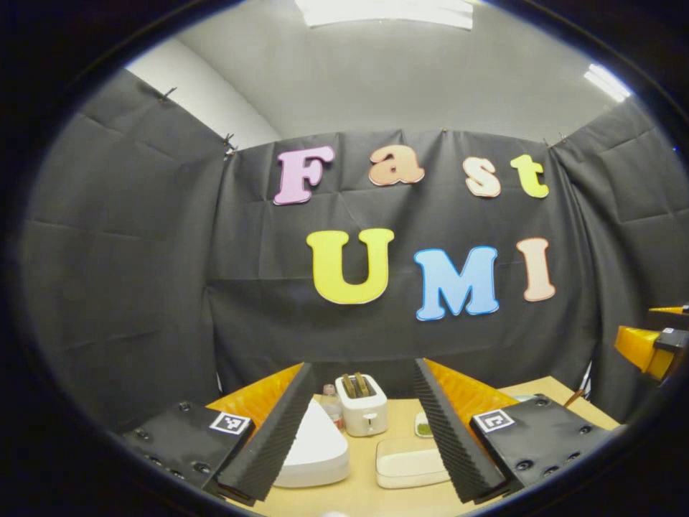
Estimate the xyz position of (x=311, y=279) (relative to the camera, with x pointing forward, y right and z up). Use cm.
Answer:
(95.1, -14.1, -10.1)

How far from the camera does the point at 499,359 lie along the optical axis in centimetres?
73.8

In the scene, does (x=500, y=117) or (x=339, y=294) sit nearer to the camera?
(x=339, y=294)

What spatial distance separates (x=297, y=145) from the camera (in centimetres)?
109.9

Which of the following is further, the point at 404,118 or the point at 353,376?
the point at 404,118

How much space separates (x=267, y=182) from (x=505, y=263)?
1.203m

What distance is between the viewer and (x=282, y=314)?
0.949m

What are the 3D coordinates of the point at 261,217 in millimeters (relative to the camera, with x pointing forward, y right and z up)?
(1039, -401, 225)

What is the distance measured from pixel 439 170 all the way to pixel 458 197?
0.172m

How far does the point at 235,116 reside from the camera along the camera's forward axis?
1751 millimetres

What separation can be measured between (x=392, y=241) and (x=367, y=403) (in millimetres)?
686

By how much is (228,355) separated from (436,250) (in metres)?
1.125

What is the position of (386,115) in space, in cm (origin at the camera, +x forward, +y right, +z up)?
(206.9, 43.2, 181.4)

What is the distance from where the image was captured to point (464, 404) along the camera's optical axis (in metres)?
0.080

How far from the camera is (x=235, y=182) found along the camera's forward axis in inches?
43.31

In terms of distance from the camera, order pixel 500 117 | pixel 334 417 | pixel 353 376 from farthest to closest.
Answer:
pixel 500 117
pixel 353 376
pixel 334 417

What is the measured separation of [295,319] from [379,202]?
680 millimetres

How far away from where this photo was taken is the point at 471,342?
78.5cm

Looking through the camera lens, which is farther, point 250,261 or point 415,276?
point 250,261

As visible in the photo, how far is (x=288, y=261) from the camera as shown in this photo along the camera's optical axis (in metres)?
0.978

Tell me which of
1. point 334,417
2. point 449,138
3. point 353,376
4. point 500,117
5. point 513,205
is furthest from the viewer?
point 500,117

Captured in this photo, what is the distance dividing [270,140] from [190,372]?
9.477 ft

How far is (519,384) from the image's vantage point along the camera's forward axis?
656 millimetres
